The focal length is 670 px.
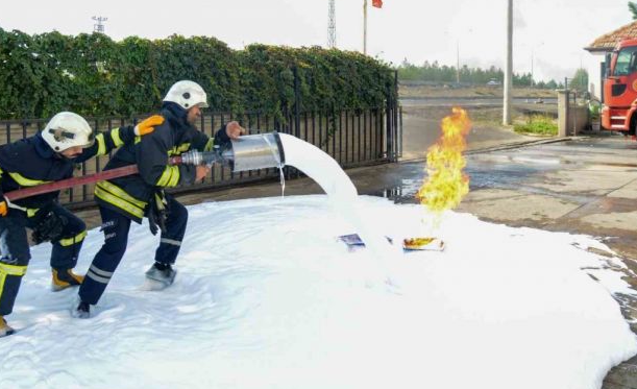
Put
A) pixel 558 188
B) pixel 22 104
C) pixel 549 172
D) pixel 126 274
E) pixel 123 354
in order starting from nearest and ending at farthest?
pixel 123 354 → pixel 126 274 → pixel 22 104 → pixel 558 188 → pixel 549 172

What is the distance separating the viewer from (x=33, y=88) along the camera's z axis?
856 cm

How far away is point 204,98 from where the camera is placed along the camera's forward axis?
5.16 metres

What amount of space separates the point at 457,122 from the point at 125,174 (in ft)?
17.9

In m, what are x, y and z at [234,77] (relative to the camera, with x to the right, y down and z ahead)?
(-1.39, -1.93, 11.03)

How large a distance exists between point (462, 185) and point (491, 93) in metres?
53.3

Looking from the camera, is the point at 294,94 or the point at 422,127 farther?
the point at 422,127

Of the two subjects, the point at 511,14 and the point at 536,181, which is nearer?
the point at 536,181

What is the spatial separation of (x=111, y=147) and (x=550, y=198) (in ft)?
23.0

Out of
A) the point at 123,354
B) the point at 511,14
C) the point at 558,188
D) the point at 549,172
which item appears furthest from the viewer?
the point at 511,14

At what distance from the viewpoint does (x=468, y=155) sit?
16066 millimetres

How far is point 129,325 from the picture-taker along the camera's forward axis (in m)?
4.30

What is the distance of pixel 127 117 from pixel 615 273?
672 cm

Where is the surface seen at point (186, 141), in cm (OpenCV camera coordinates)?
(-104, -42, 525)

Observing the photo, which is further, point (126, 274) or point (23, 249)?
point (126, 274)

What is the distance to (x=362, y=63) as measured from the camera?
13.8 meters

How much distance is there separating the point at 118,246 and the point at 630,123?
16.8 metres

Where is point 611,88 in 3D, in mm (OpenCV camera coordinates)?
(7954, -2888, 18245)

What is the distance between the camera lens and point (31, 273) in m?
5.72

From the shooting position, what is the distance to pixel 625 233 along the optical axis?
297 inches

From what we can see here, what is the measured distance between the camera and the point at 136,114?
32.1ft

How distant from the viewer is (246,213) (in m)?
8.00

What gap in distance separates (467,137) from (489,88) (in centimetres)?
5518
